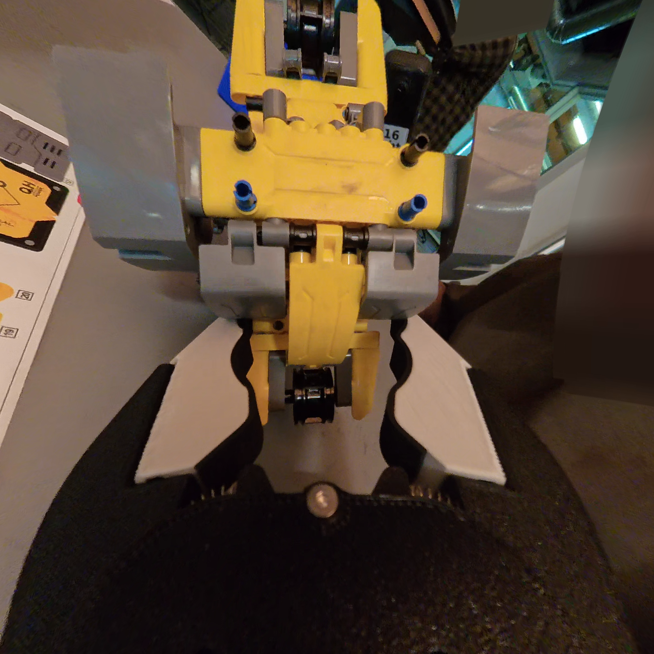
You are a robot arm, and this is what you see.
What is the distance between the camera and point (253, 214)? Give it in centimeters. 8 centimeters
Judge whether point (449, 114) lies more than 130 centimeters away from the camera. yep
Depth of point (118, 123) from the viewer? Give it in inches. 3 inches
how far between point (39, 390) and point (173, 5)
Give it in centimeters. 62 centimeters
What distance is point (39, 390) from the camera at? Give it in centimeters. 10 centimeters
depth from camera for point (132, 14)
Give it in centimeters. 31 centimeters
